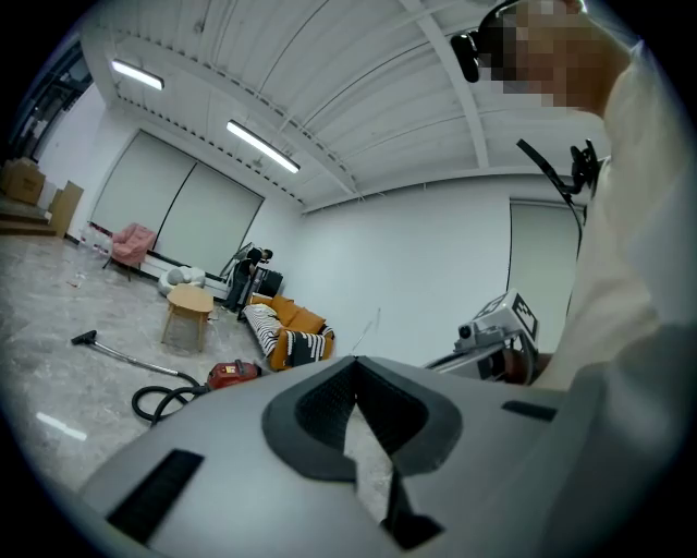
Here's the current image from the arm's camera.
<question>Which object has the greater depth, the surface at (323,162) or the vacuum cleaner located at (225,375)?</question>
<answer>Measured from the camera, the farther of the surface at (323,162) and the vacuum cleaner located at (225,375) is the surface at (323,162).</answer>
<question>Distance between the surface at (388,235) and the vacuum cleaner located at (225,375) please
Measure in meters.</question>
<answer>In the real scene, the surface at (388,235) and the vacuum cleaner located at (225,375) are separated by 2.044m, point to point.</answer>
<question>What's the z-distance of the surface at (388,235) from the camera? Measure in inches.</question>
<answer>The z-distance from the camera to the surface at (388,235) is 79.0in.</answer>
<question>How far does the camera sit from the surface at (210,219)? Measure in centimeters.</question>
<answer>The surface at (210,219) has a depth from the camera of 275.4cm.</answer>
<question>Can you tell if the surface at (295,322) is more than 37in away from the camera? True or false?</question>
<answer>True</answer>
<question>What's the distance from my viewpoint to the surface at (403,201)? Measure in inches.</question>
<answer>Measured from the camera, the surface at (403,201) is 80.0in away.</answer>
